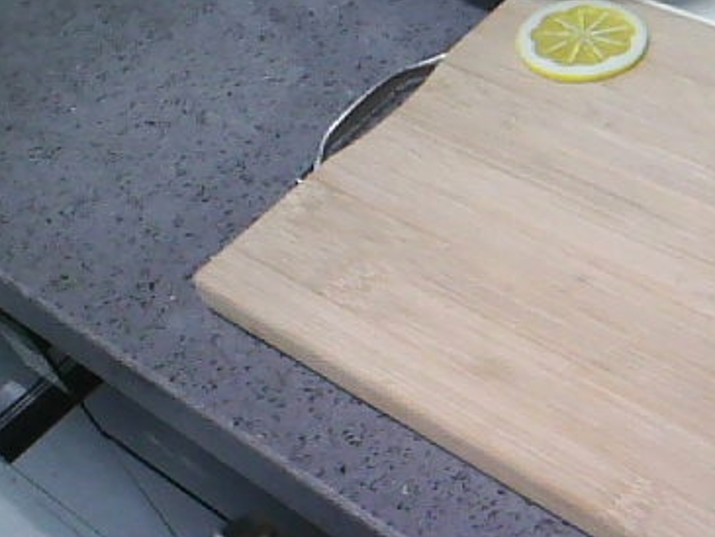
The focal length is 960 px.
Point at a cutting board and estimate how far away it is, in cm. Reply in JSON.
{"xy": [641, 283], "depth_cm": 34.8}
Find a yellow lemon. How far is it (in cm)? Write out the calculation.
Pixel: (574, 42)
Opposite edges: (518, 40), (647, 40)
Size in the image = 647 − 518 = 129 px
True size ≈ 5.8 cm
Depth = focal length × true size / size in the image = 960 × 5.8 / 129 = 43.2 cm
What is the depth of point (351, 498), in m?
0.317
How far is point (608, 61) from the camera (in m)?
0.424
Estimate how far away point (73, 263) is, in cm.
39.3
